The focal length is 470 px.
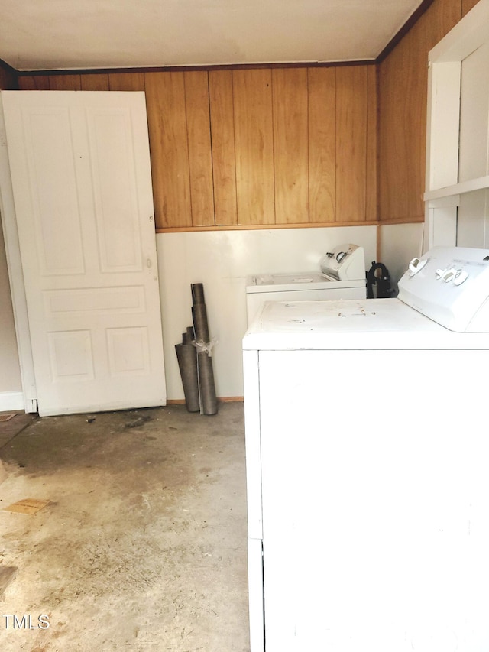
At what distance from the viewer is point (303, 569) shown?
117cm

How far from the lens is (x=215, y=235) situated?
322 centimetres

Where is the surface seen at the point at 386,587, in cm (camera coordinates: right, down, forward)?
(35, 65, 117)

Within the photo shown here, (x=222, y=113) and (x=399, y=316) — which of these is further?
(x=222, y=113)

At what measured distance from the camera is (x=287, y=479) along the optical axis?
1137 millimetres

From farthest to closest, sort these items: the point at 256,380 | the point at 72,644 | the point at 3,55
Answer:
the point at 3,55 > the point at 72,644 > the point at 256,380

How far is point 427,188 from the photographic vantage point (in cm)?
211

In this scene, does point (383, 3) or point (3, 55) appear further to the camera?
point (3, 55)

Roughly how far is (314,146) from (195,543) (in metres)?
2.52

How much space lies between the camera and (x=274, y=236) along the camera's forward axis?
3.23 m

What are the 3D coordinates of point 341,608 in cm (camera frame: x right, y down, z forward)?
(25, 71, 118)

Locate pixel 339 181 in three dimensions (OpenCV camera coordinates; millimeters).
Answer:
(645, -979, 3189)

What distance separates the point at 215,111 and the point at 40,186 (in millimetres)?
1223

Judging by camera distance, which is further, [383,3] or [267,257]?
[267,257]

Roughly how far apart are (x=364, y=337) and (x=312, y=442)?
11.0 inches

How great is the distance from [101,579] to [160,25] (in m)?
2.57

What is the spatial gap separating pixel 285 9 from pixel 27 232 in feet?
6.50

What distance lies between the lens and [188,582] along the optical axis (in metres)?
1.61

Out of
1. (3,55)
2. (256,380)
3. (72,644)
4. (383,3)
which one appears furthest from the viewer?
(3,55)

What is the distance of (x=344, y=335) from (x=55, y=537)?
1513mm

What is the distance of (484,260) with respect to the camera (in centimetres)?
115

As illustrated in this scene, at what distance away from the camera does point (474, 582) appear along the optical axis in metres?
1.14

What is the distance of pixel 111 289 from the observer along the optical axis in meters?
3.14
